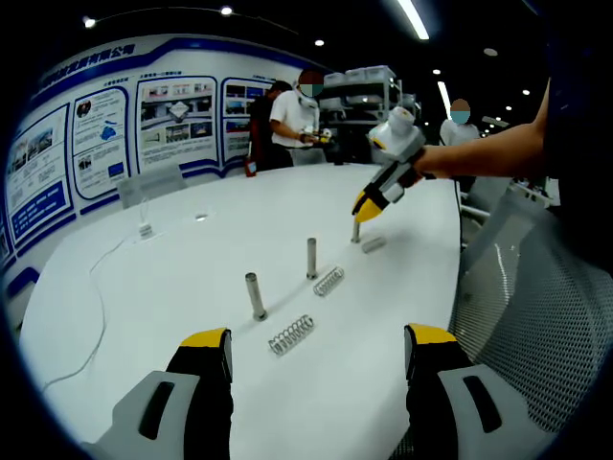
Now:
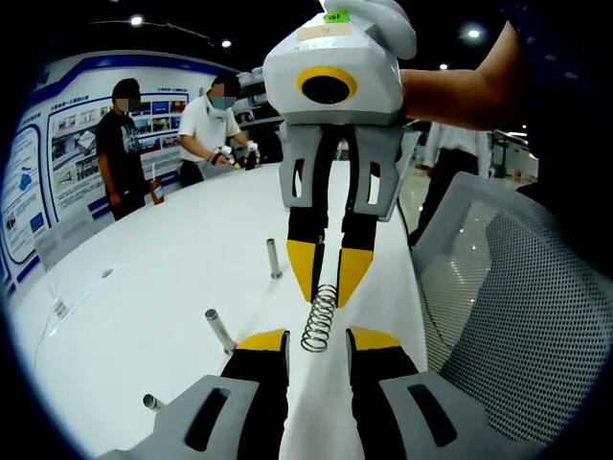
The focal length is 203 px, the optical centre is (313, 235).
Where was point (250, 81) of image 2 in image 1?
[343, 83]
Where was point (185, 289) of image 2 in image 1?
[279, 236]
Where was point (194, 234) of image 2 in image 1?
[288, 204]
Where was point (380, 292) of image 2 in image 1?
[428, 269]
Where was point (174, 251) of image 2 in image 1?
[270, 212]
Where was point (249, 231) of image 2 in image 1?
[336, 210]
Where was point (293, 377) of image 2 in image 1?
[352, 300]
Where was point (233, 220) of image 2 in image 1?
[323, 200]
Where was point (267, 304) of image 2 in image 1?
[344, 256]
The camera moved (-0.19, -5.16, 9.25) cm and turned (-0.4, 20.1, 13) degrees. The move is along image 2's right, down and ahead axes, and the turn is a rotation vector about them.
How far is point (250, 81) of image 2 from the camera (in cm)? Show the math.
Match in image 1: (343, 83)
Lens distortion: too large to triangulate
Depth by eye ~ 191.1 cm
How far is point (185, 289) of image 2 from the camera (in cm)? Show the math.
Match in image 1: (279, 236)
Lens distortion: too large to triangulate
Depth by eye ~ 25.3 cm
